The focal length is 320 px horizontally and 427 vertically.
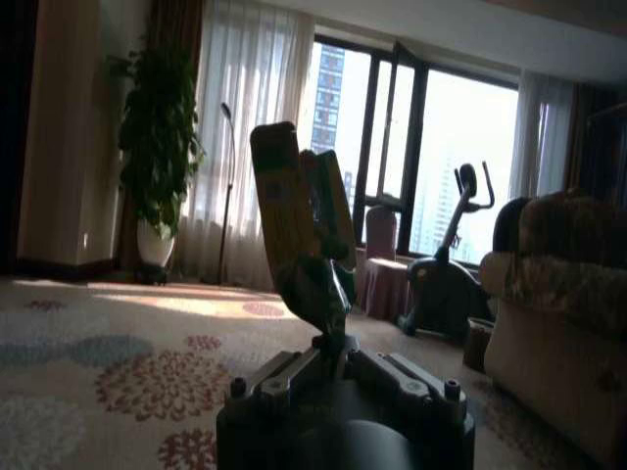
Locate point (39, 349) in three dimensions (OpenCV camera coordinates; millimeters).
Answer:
(-1269, 385, 1449)

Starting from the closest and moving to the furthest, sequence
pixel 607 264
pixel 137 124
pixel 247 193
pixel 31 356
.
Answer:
pixel 31 356, pixel 607 264, pixel 137 124, pixel 247 193

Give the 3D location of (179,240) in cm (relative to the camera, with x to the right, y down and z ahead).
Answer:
(-146.2, 2.4, 338.7)

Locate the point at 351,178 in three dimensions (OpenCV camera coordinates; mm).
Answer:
(402, -517, 3731)

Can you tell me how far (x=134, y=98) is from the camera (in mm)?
2701

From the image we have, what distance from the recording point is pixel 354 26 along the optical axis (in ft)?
11.756

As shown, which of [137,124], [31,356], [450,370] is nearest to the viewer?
[31,356]

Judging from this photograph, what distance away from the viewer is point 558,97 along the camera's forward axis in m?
3.828

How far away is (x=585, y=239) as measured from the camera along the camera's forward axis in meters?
1.762

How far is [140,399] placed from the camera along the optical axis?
1235 mm

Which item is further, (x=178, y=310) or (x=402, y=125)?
(x=402, y=125)

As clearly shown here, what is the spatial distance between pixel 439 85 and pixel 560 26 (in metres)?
1.282

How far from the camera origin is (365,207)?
3.810m

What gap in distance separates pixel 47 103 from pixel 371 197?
3.070 meters

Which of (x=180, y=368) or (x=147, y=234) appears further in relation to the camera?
(x=147, y=234)

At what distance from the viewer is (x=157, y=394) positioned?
1291mm

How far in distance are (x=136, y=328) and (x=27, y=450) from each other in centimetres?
96.3

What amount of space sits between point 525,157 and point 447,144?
0.902 m

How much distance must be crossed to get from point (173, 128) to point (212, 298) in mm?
1139

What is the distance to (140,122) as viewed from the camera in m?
2.614

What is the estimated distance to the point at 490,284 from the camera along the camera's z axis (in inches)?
75.46

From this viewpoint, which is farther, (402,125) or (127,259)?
(402,125)

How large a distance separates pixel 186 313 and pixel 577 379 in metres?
2.257
